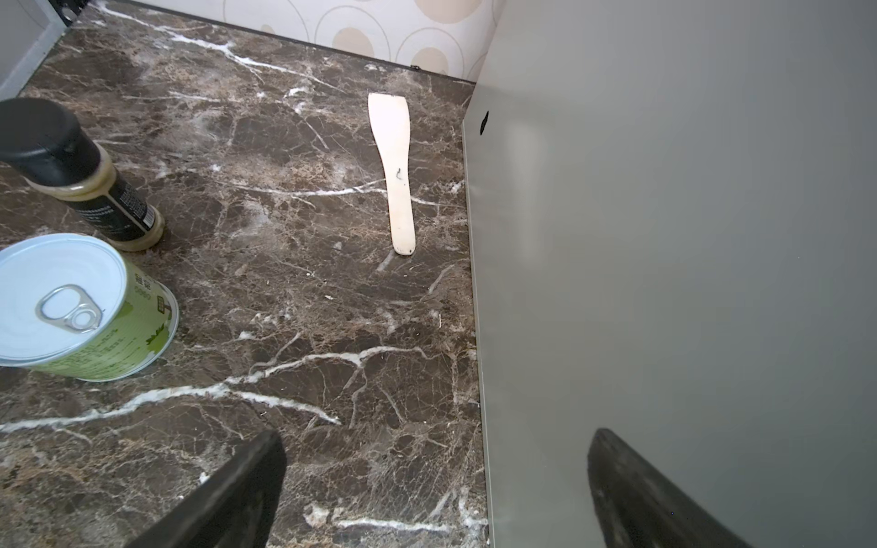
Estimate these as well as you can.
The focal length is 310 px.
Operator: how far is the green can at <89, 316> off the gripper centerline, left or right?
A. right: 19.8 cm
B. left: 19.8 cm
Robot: B
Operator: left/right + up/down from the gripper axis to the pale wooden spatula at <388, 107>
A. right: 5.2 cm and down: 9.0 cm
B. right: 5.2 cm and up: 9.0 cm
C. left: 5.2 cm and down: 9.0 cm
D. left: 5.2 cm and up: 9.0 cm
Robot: D
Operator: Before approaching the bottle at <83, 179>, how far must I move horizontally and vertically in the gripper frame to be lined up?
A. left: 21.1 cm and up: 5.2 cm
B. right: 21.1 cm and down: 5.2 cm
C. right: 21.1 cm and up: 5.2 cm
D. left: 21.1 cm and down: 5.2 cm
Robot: A
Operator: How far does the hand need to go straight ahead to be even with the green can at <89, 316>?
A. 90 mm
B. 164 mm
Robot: A
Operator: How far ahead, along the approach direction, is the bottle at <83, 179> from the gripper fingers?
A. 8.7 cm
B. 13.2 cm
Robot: B
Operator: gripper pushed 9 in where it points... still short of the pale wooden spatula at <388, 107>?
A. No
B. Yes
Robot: B
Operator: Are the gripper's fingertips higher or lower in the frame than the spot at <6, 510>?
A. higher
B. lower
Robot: A
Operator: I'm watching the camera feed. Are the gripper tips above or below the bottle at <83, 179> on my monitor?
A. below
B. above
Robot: A
